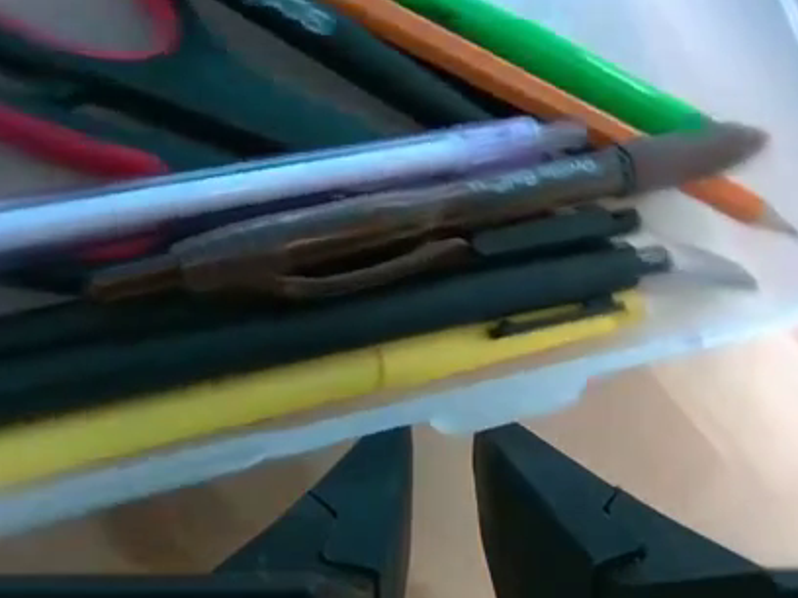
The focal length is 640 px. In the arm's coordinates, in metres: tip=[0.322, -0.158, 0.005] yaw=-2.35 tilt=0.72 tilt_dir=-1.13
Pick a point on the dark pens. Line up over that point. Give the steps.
Dark pens: pixel (263, 323)
Spot straight below the gripper: (424, 460)
Gap right in the picture ≈ -0.035 m
Gap up in the picture ≈ 0.016 m
Picture right, in the arm's axes = (cos(yaw), sin(yaw)) = (cos(-2.35), sin(-2.35)) = (-0.703, -0.711)
Picture up, in the arm's axes = (-sin(yaw), cos(yaw)) = (0.711, -0.703)
Move = gap right × picture right + gap up × picture up = -0.035 × (-0.703, -0.711) + 0.016 × (0.711, -0.703) = (0.036, 0.014) m
Target = tip + move = (0.322, -0.158) + (0.036, 0.014) = (0.358, -0.144) m
Length of the move = √(0.036² + 0.014²) = 0.039 m
Already lined up (within 0.02 m)? 0.039 ≥ 0.02, so no
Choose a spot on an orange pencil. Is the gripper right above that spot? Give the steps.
Orange pencil: pixel (523, 81)
Spot straight below the gripper: (424, 460)
Gap right in the picture ≈ 0.007 m
Gap up in the picture ≈ 0.063 m
Picture right, in the arm's axes = (cos(yaw), sin(yaw)) = (cos(-2.35), sin(-2.35)) = (-0.703, -0.711)
Picture up, in the arm's axes = (-sin(yaw), cos(yaw)) = (0.711, -0.703)
Move = gap right × picture right + gap up × picture up = 0.007 × (-0.703, -0.711) + 0.063 × (0.711, -0.703) = (0.040, -0.049) m
Target = tip + move = (0.322, -0.158) + (0.040, -0.049) = (0.362, -0.207) m
Length of the move = √(0.040² + (-0.049)²) = 0.063 m
Lined up (within 0.02 m)? 0.063 ≥ 0.02, so no
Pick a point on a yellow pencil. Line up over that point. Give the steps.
Yellow pencil: pixel (243, 411)
Spot straight below the gripper: (424, 460)
Gap right in the picture ≈ -0.037 m
Gap up in the picture ≈ 0.004 m
Picture right, in the arm's axes = (cos(yaw), sin(yaw)) = (cos(-2.35), sin(-2.35)) = (-0.703, -0.711)
Picture up, in the arm's axes = (-sin(yaw), cos(yaw)) = (0.711, -0.703)
Move = gap right × picture right + gap up × picture up = -0.037 × (-0.703, -0.711) + 0.004 × (0.711, -0.703) = (0.029, 0.023) m
Target = tip + move = (0.322, -0.158) + (0.029, 0.023) = (0.351, -0.135) m
Length of the move = √(0.029² + 0.023²) = 0.037 m
Already lined up (within 0.02 m)? 0.037 ≥ 0.02, so no
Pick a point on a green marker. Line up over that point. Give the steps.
Green marker: pixel (576, 59)
Spot straight below the gripper: (424, 460)
Gap right in the picture ≈ 0.017 m
Gap up in the picture ≈ 0.069 m
Picture right, in the arm's axes = (cos(yaw), sin(yaw)) = (cos(-2.35), sin(-2.35)) = (-0.703, -0.711)
Picture up, in the arm's axes = (-sin(yaw), cos(yaw)) = (0.711, -0.703)
Move = gap right × picture right + gap up × picture up = 0.017 × (-0.703, -0.711) + 0.069 × (0.711, -0.703) = (0.037, -0.061) m
Target = tip + move = (0.322, -0.158) + (0.037, -0.061) = (0.359, -0.219) m
Length of the move = √(0.037² + (-0.061)²) = 0.071 m
Already lined up (within 0.02 m)? 0.071 ≥ 0.02, so no
